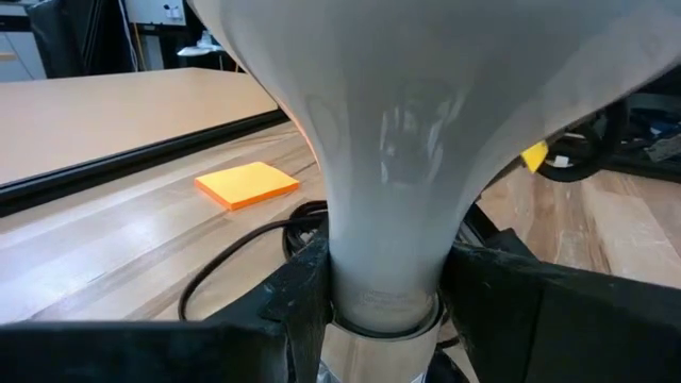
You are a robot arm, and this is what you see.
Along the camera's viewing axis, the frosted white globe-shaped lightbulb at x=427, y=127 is 6.5 centimetres out.
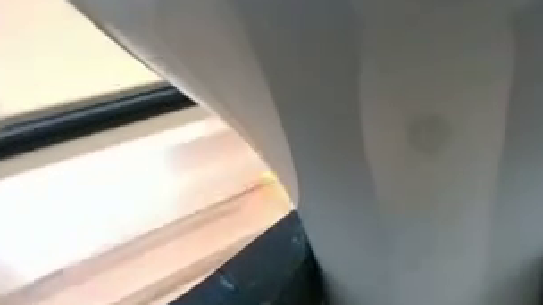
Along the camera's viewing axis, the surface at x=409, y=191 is 6.2 centimetres out.
